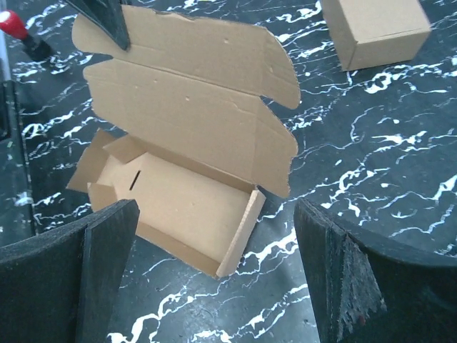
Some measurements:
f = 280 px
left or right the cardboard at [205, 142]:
left
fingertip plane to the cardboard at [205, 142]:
4.8 inches
